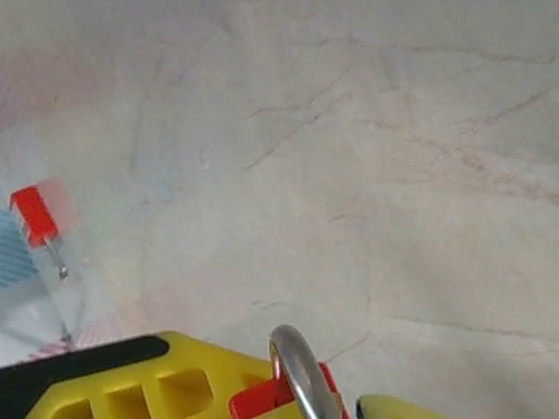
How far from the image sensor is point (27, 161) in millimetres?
542

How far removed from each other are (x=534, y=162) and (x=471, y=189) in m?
0.022

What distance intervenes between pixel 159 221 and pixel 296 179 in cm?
14.7

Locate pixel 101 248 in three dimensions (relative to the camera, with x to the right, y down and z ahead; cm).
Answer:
(-12.9, 2.8, 46.6)

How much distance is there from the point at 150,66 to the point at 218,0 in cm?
7.4

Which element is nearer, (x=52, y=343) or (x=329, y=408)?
(x=329, y=408)

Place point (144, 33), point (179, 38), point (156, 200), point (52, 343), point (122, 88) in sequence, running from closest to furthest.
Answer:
point (179, 38) < point (144, 33) < point (122, 88) < point (156, 200) < point (52, 343)

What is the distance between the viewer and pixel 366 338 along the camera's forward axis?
0.747 ft

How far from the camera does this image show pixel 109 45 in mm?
304

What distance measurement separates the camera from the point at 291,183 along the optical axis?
0.225 meters

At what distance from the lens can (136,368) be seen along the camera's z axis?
5.56 inches

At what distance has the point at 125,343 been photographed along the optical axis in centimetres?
14.5

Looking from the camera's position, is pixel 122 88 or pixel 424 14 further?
pixel 122 88

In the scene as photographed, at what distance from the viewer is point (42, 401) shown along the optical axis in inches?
5.33

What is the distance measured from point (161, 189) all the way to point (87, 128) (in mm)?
84

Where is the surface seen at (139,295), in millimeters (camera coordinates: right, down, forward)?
(-97, 60, 440)

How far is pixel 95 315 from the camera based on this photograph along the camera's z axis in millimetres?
580

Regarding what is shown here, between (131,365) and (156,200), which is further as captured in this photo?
(156,200)

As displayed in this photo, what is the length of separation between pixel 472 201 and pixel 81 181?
0.337m

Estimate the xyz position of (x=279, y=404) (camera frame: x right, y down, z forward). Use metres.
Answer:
(0.000, 0.036, 0.116)

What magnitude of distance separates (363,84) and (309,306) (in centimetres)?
11.0

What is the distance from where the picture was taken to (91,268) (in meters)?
0.517

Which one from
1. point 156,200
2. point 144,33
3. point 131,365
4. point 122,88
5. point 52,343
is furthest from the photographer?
point 52,343
